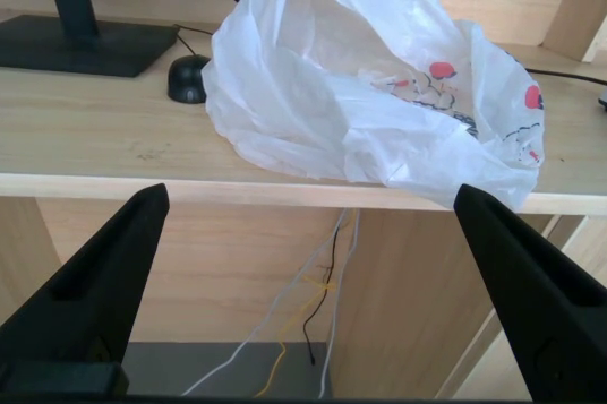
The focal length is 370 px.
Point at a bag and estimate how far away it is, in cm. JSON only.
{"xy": [379, 102], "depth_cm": 17.8}
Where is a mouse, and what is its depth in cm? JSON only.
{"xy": [188, 78], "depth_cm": 36.3}
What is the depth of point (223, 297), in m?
1.046
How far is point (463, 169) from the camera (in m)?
0.181
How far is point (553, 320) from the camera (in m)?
0.081
